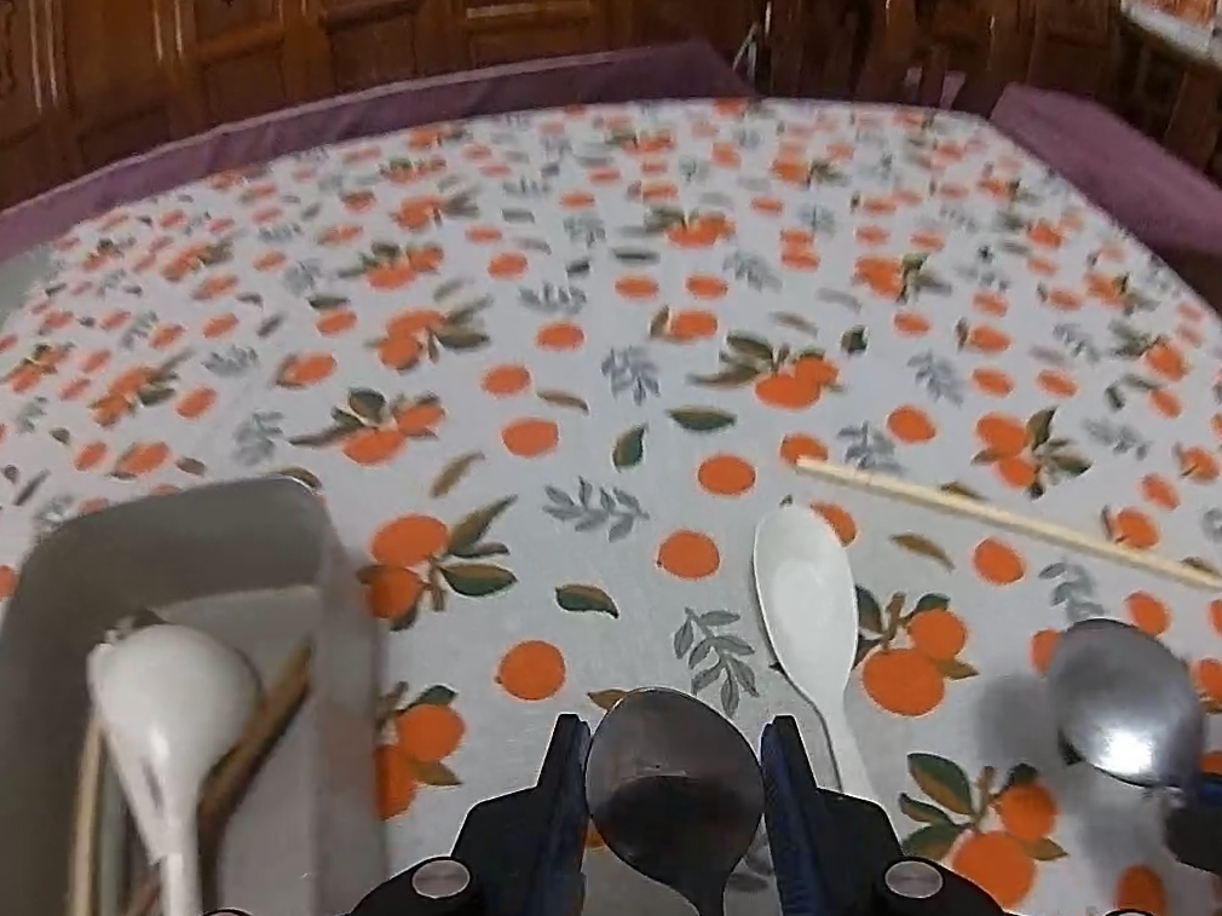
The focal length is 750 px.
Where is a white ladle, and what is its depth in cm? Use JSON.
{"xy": [803, 579], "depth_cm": 23.8}
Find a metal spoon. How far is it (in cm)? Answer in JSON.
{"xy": [669, 776], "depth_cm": 10.6}
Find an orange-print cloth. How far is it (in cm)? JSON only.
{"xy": [548, 355], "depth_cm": 32.1}
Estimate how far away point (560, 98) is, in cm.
84.7
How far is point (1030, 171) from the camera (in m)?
0.525
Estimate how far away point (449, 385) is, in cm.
30.7
